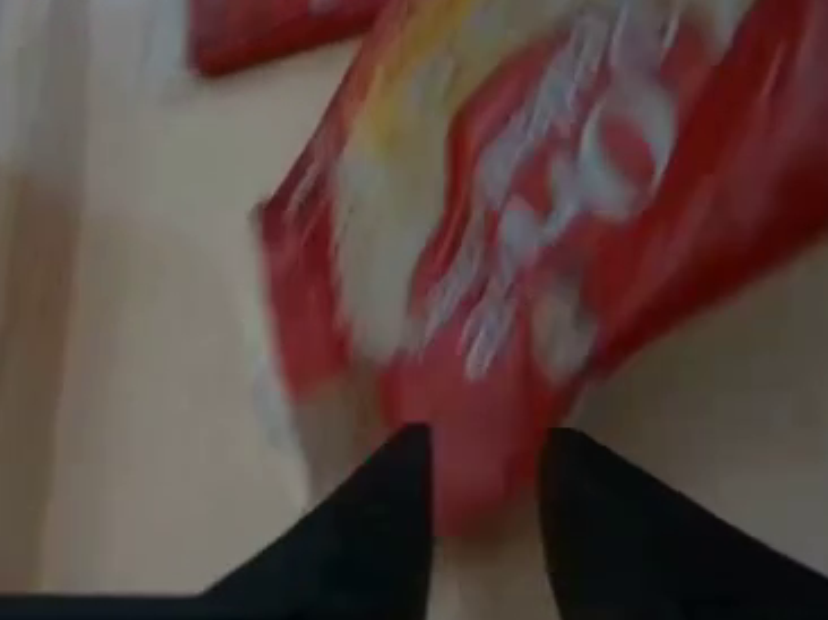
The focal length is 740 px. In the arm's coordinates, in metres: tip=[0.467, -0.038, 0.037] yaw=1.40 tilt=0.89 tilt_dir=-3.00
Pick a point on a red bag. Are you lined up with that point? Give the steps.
Red bag: pixel (688, 114)
Where the gripper would land if lowered straight down: (509, 474)
Error right in the image ≈ 0.034 m
Error up in the image ≈ 0.035 m
Image right, in the arm's axes = (cos(yaw), sin(yaw)) = (cos(1.40), sin(1.40)) = (0.170, 0.985)
Image up, in the arm's axes = (-sin(yaw), cos(yaw)) = (-0.985, 0.170)
Move = error right × image right + error up × image up = 0.034 × (0.170, 0.985) + 0.035 × (-0.985, 0.170) = (-0.029, 0.039) m
Target = tip + move = (0.467, -0.038) + (-0.029, 0.039) = (0.438, 0.001) m
Length of the move = √((-0.029)² + 0.039²) = 0.049 m
Lined up (within 0.02 m)? 0.049 ≥ 0.02, so no
